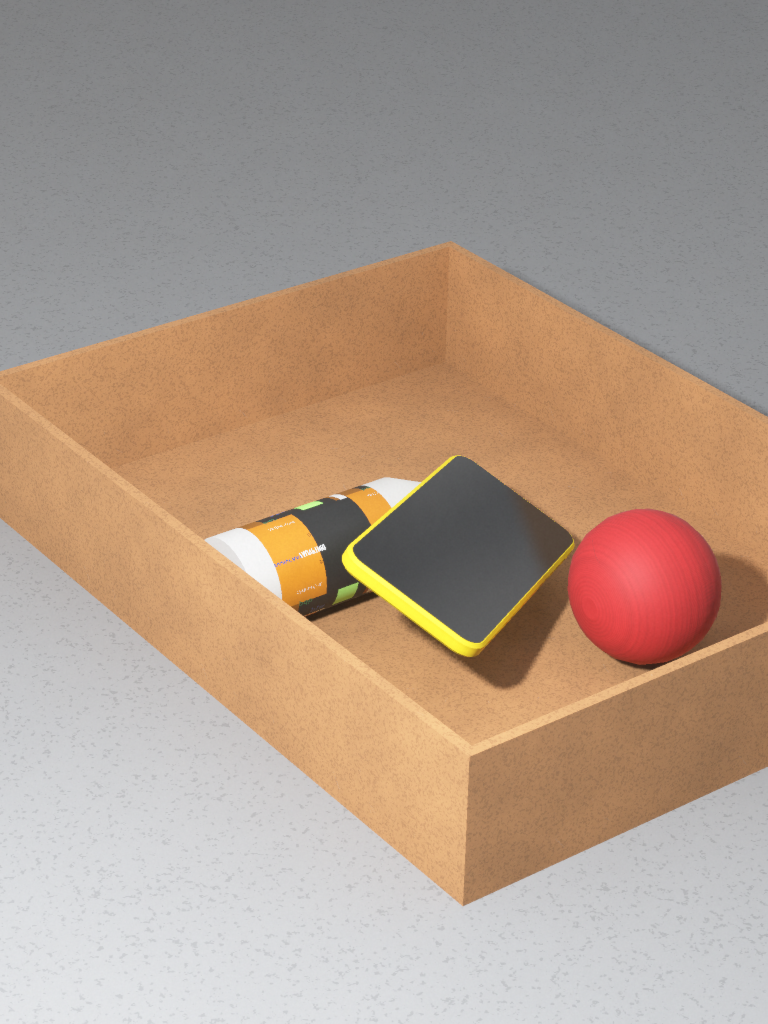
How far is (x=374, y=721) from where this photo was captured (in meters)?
1.090

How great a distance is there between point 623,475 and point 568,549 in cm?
12.6

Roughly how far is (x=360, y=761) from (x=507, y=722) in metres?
0.101

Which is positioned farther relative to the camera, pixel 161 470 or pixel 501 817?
pixel 161 470

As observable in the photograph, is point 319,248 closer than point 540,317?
No

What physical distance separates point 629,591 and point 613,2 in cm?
97.7

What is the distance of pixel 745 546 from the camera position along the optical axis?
4.350ft

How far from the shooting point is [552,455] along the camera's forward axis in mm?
1405

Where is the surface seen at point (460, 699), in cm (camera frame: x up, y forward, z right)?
(-8.6, 120.1, 3.5)

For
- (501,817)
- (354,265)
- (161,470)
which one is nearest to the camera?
(501,817)

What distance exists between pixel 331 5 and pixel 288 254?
47.0 cm

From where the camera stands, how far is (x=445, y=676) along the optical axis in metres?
1.217

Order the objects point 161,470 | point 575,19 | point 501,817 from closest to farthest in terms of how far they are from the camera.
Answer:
point 501,817, point 161,470, point 575,19

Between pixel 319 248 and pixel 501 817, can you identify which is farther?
pixel 319 248

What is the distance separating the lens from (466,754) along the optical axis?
1.039m

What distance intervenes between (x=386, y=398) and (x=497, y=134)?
1.353 feet

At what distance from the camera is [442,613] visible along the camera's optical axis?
3.811 ft

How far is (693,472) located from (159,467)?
0.281m

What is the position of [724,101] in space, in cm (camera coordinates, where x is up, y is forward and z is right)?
(29.4, 187.6, 24.4)

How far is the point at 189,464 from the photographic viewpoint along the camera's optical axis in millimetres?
1389

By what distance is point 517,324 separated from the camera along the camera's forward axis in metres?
1.433

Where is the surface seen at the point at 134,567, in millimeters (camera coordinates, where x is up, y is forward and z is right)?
(-26, 1232, -117)

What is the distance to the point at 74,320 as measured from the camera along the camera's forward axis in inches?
60.80
